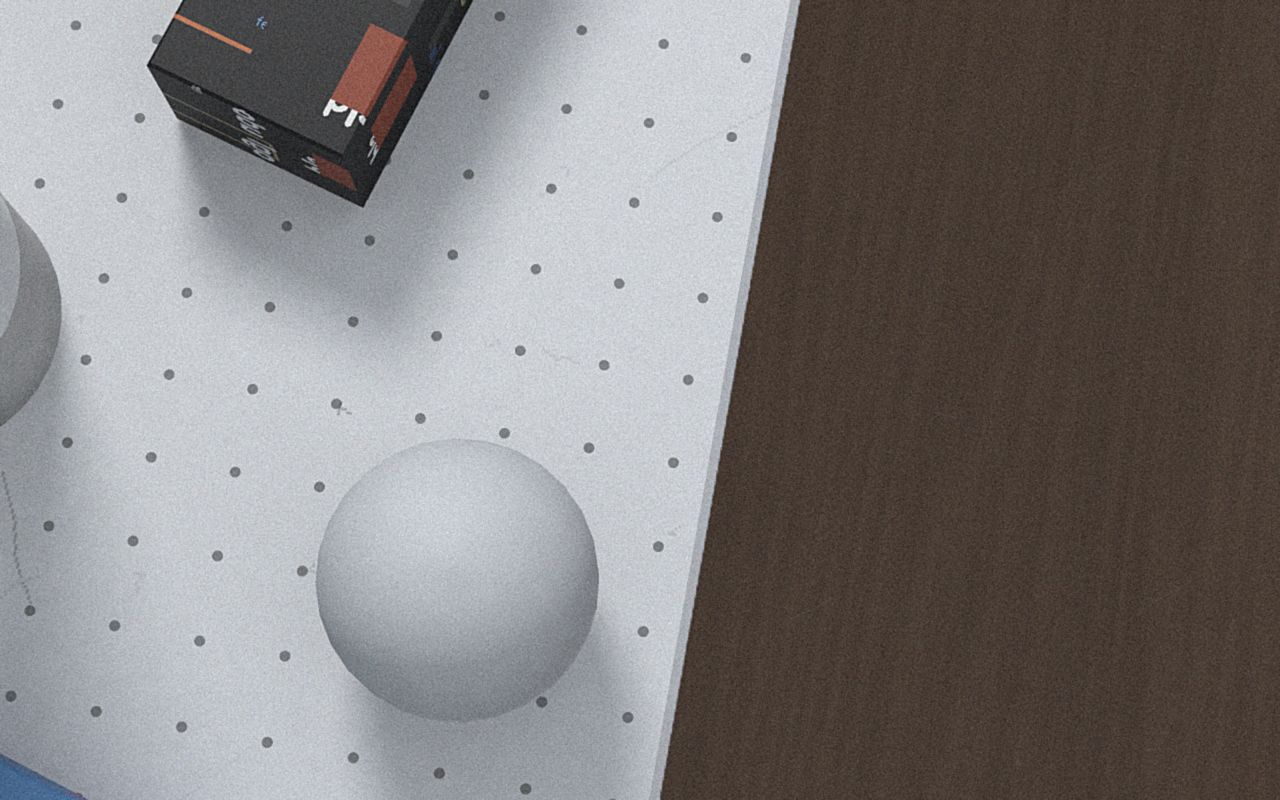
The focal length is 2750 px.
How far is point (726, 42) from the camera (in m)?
0.60
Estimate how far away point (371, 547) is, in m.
0.53
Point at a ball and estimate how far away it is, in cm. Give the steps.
Position in the image: (457, 580)
Edge pixels: (362, 682), (554, 477)
Size in the image = √((554 - 362)² + (682 - 477)²) = 281 px
Physical size ≈ 5.5 cm
Distance = focal length × physical size / size in the image = 2750 × 5.5 / 281 = 53.8 cm
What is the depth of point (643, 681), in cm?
57.8
